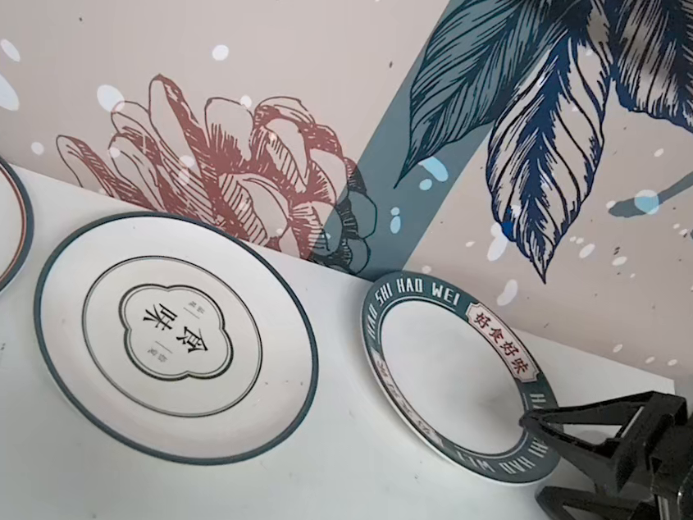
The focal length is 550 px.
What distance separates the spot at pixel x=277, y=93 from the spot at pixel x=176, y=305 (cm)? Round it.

16 cm

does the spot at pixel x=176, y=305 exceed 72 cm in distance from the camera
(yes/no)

no

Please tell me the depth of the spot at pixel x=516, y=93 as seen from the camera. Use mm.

433 mm

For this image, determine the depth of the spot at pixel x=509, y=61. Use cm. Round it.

42 cm

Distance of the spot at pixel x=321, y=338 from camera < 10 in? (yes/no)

no

